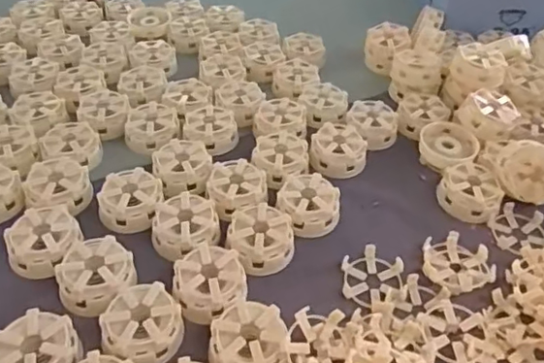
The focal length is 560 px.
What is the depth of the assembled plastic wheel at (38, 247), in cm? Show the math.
Edges: (3, 236), (83, 236)
Physical size ≈ 7.7 cm
Size in pixels = 83 − 3 = 80 px
Depth = focal length × physical size / size in pixels = 560 × 7.7 / 80 = 53.9 cm
